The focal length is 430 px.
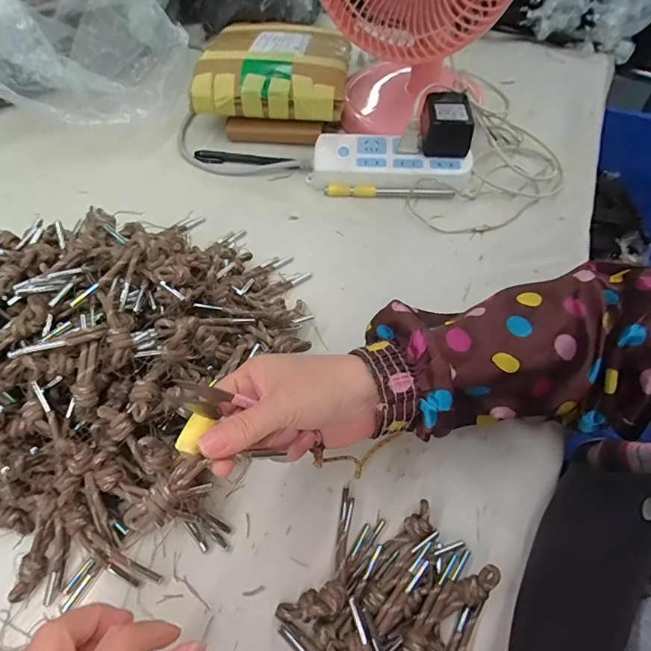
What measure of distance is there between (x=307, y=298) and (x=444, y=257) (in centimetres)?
15.3

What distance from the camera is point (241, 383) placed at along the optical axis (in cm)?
27.4

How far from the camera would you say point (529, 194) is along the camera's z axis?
48.8 cm

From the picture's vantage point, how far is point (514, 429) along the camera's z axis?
1.122 feet

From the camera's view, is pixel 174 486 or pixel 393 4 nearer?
pixel 174 486

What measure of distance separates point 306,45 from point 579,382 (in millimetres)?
531

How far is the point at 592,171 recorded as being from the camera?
1.713 ft

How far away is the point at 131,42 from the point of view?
1.941ft

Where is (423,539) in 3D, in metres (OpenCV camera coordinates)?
(0.068, 0.148, 0.298)

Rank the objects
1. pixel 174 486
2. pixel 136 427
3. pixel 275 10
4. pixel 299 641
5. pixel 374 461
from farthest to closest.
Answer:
pixel 275 10
pixel 374 461
pixel 136 427
pixel 299 641
pixel 174 486

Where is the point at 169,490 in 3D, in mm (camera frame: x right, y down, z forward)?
(-79, 84, 220)

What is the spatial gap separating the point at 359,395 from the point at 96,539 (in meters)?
0.206

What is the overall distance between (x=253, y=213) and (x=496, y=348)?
326mm

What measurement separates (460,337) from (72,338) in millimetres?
269

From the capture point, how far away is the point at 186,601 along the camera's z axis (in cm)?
28.8

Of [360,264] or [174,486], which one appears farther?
[360,264]

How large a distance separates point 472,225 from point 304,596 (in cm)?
38.8

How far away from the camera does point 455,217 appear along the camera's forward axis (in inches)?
18.94

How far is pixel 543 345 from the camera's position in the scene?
29.1 centimetres

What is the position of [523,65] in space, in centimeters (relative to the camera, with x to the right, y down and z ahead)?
(31.9, -41.9, 69.4)

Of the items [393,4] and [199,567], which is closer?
[199,567]

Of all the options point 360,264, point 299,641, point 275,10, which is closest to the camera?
point 299,641

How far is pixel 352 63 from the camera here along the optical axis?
2.221 ft
